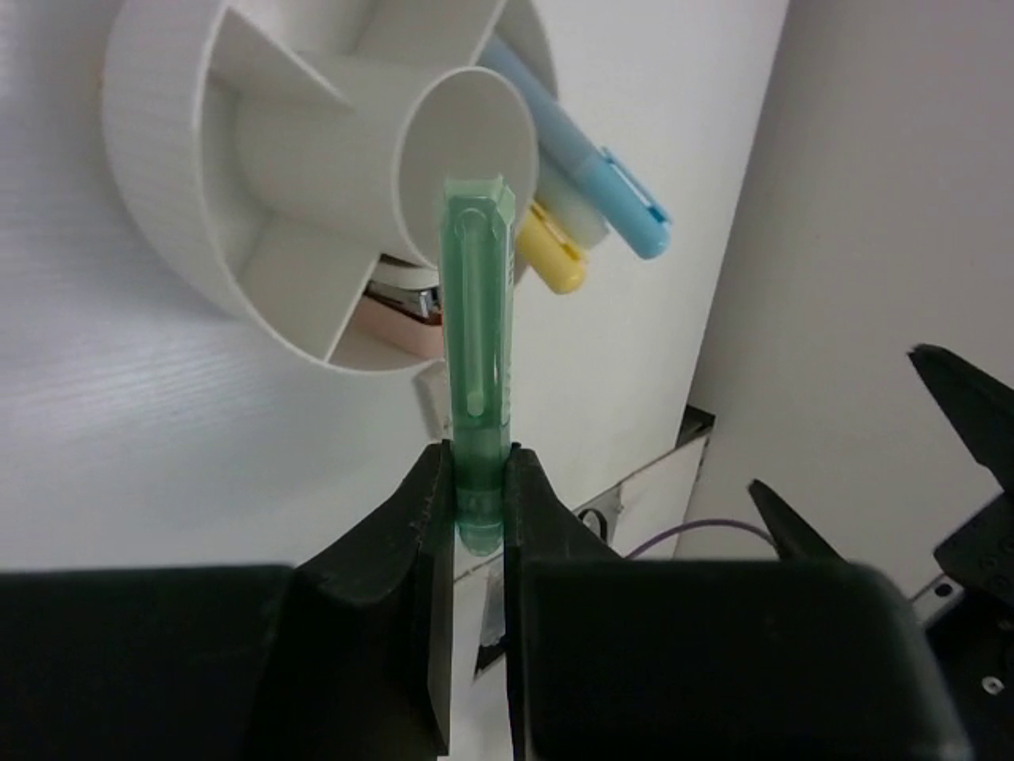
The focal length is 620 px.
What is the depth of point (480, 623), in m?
0.52
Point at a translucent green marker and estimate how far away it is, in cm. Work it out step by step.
Pixel: (477, 229)
Endpoints: (447, 365), (509, 366)
Apparent size = √((509 − 447)² + (366 − 365)²) = 62 px
Real size ≈ 1.2 cm
Distance = focal length × real size ÷ apparent size = 620 × 1.2 ÷ 62 = 12.0 cm
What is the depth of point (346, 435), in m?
0.34
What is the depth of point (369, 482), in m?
0.37
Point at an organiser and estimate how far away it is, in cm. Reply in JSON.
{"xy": [287, 135], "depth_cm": 19.9}
